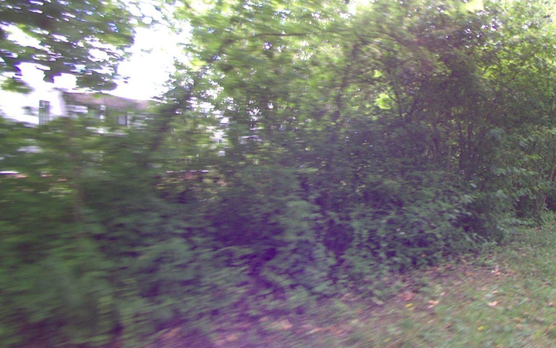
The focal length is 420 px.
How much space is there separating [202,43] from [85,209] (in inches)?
57.1

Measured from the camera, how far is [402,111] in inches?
249

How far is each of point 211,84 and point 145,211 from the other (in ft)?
4.34

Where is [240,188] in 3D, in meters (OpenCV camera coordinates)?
(-0.34, 0.12, 4.02)

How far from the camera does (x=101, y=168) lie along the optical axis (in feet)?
10.3

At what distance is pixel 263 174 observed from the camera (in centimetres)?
411

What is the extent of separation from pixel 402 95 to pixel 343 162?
1.99 metres

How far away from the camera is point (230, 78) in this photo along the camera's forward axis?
404 centimetres

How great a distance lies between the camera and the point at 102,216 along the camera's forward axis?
3240 millimetres

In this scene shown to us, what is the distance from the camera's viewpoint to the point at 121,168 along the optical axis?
9.86 ft

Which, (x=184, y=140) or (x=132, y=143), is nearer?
(x=132, y=143)

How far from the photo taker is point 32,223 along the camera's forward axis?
3.05 m

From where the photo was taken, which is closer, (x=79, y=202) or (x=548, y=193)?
(x=79, y=202)

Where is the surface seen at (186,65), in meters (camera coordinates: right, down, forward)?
(-0.78, -0.90, 3.68)

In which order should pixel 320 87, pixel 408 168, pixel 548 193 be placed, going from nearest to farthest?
pixel 320 87, pixel 408 168, pixel 548 193

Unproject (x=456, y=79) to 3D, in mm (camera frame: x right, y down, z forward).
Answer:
(2609, -1327, 5878)

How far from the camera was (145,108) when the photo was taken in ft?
11.3

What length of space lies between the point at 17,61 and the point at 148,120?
2.86 ft

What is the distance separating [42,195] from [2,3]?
1.27 metres

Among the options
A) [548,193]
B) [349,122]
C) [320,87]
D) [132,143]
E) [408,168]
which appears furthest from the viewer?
[548,193]

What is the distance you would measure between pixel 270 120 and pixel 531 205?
7.35 meters

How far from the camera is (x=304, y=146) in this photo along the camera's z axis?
4643mm

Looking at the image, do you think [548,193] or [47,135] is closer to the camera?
[47,135]
